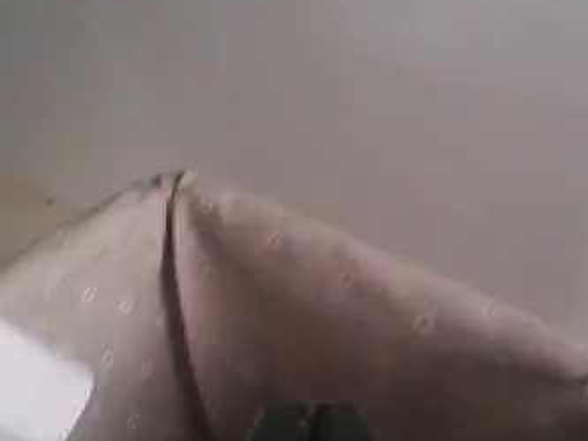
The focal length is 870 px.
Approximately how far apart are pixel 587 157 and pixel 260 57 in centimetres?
29.8

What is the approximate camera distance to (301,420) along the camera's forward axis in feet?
0.357

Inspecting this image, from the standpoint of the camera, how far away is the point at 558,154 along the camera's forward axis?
0.639 metres

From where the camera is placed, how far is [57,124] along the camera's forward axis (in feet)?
3.401

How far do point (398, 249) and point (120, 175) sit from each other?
1.243 ft

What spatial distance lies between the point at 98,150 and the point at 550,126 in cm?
56.8

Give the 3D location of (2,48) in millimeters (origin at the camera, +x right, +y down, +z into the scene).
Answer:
(-334, -198, 1011)

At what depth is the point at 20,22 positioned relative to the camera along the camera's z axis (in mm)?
961

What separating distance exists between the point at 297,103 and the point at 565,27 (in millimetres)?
264

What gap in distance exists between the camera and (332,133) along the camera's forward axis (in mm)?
768

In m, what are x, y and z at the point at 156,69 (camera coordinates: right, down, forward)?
(-0.137, -0.151, 0.873)

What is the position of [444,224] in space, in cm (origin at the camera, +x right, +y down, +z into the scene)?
(13.0, 0.4, 74.8)

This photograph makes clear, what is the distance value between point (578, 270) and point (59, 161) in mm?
657

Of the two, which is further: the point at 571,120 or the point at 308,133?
the point at 308,133

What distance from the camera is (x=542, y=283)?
721mm

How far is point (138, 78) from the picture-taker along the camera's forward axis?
89.8 centimetres

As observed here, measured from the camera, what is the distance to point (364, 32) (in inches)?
26.90

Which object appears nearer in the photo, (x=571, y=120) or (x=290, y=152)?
(x=571, y=120)

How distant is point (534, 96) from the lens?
624 mm

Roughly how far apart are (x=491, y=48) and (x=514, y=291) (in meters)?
0.227
